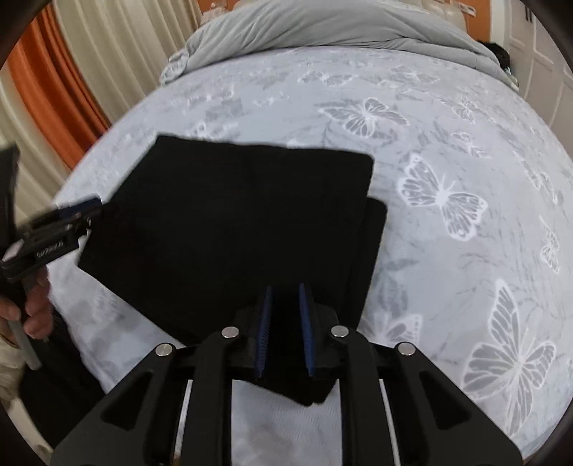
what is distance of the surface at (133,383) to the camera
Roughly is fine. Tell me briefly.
44 millimeters or so.
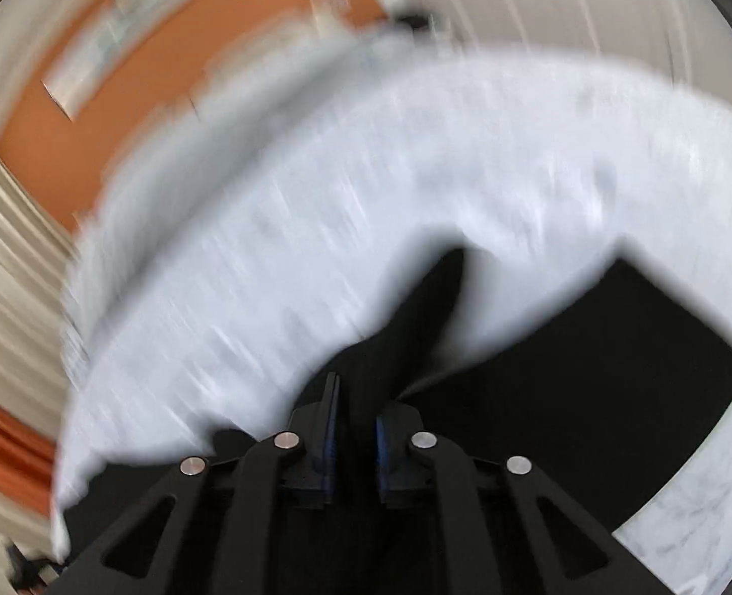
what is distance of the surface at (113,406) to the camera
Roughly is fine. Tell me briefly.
399 millimeters or so.
